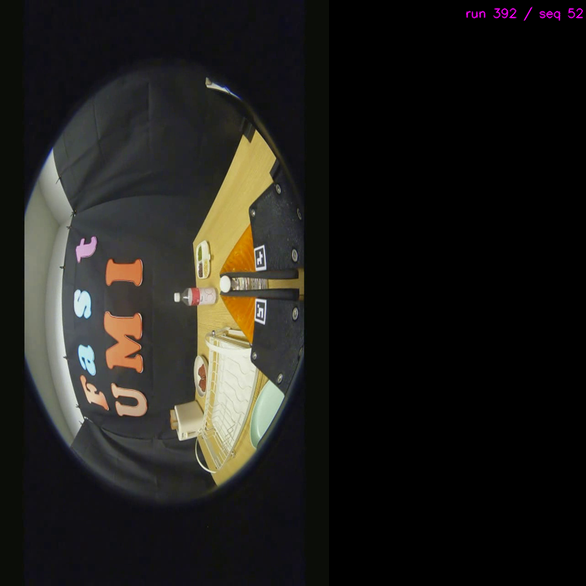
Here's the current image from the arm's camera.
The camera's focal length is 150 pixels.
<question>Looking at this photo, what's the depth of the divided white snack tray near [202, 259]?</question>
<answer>24.4in</answer>
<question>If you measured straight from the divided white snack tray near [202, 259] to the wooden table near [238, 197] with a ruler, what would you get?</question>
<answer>13.5in</answer>
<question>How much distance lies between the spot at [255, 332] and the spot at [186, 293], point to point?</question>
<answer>16.6in</answer>
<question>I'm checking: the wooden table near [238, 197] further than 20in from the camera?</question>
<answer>No</answer>
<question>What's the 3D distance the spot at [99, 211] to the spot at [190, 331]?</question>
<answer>41.0in</answer>
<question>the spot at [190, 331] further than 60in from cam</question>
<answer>No</answer>
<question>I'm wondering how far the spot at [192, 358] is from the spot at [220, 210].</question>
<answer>30.0in</answer>
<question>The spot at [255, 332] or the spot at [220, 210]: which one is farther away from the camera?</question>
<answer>The spot at [220, 210]</answer>
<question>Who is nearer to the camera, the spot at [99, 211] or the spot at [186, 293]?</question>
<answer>The spot at [186, 293]</answer>
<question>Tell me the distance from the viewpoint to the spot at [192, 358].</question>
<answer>31.3in</answer>
